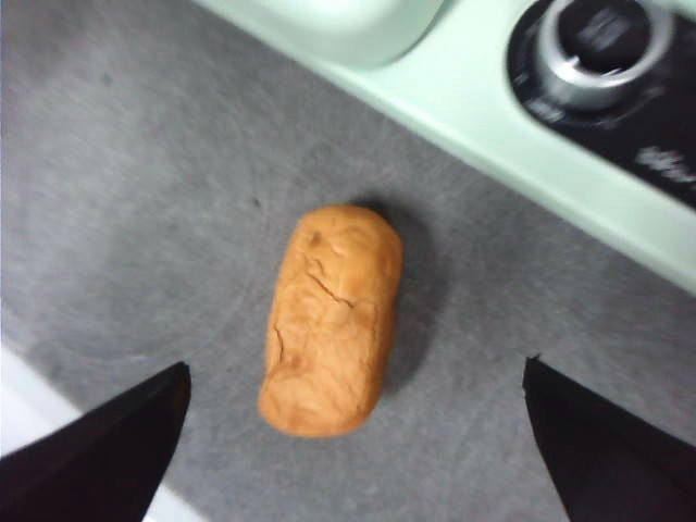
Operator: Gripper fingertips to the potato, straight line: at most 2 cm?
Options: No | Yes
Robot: No
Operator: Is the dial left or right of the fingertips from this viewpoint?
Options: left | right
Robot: right
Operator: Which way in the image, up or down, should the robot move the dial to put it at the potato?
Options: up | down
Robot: down
